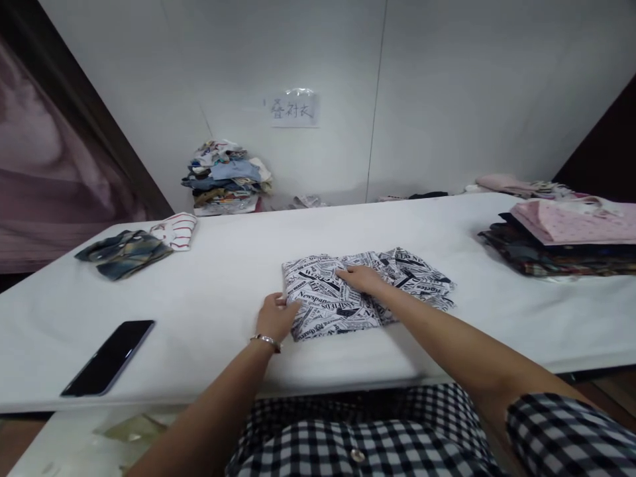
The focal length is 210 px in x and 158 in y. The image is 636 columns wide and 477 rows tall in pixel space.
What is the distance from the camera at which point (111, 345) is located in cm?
39.0

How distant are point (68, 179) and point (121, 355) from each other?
144.4 centimetres

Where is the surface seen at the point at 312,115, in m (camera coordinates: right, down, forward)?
(-0.036, -0.958, 1.217)

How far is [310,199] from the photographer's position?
1574mm

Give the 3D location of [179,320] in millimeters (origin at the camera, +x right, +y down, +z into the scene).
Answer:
(-313, 245, 440)

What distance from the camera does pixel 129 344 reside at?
1.291ft

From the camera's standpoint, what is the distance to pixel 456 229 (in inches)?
30.02

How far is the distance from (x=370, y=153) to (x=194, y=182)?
3.909 ft

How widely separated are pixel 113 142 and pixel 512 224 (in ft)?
7.865

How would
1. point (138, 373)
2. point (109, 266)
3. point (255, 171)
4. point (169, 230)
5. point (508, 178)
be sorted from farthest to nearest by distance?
point (508, 178) → point (255, 171) → point (169, 230) → point (109, 266) → point (138, 373)

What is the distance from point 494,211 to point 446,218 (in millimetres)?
257

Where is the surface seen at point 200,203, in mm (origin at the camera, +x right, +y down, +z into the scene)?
(-698, -276, 1173)

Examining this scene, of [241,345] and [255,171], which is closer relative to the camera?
[241,345]

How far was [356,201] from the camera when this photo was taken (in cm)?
165.0

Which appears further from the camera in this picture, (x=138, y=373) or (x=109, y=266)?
(x=109, y=266)

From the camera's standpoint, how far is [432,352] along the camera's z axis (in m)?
0.311

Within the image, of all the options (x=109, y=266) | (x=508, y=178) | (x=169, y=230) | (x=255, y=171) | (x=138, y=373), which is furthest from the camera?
(x=508, y=178)

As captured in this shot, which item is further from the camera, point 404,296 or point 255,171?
point 255,171

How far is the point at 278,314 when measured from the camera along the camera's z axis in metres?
0.366

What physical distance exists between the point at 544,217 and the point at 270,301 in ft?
2.150

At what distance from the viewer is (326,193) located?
1.578 meters

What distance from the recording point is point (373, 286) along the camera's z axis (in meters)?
0.410

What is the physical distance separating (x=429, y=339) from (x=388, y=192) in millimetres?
1573
